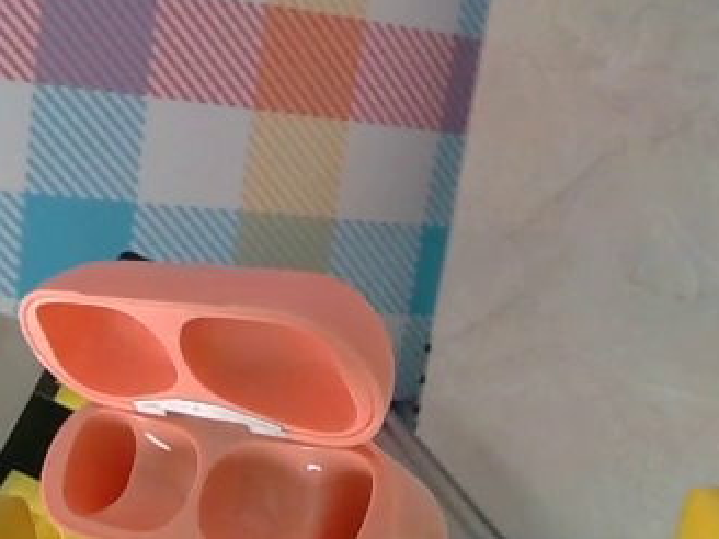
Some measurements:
Operator: Relative to the camera, is the surface at (x=150, y=82) farther off than the surface at (x=93, y=323)? Reply YES or NO.
Robot: YES
Operator: camera to the surface at (x=533, y=371) distance pls
Use millimeters.
Robot: I'd say 594 millimetres.
Operator: Distance, the surface at (x=404, y=95) to the surface at (x=93, y=323) in millimeters?
Robot: It comes to 656 millimetres.
Operator: how far apart the surface at (x=290, y=483) and the surface at (x=421, y=450)
Use millimeters.
Robot: Straight line: 645 millimetres.
Operator: How far is the surface at (x=421, y=450) from where the picture was taken in millimeters?
Robot: About 746 millimetres from the camera.
Operator: What's the depth to the surface at (x=404, y=95) in millimeters?
Robot: Approximately 757 millimetres.
Operator: Determine whether the surface at (x=290, y=483) is located at a distance greater than 200 millimetres from the camera. Reply YES or NO.
Robot: NO
